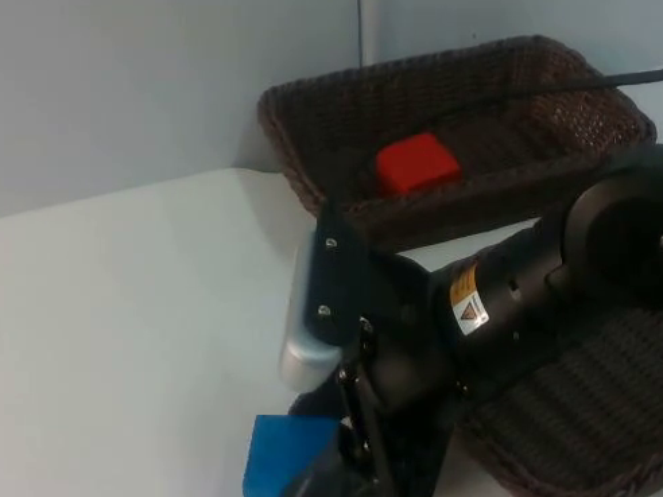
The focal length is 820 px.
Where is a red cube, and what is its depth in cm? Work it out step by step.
Pixel: (414, 163)
Endpoints: (378, 177), (450, 152)
Apparent span = √((450 - 378)² + (177 - 152)²) = 76 px
True span ≈ 5.9 cm
Distance = focal length · true span / apparent span = 820 · 5.9 / 76 = 63.7 cm
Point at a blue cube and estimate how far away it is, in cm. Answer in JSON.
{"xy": [283, 474], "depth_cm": 44.1}
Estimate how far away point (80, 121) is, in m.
0.656
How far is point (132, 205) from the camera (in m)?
0.701
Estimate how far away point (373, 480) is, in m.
0.392
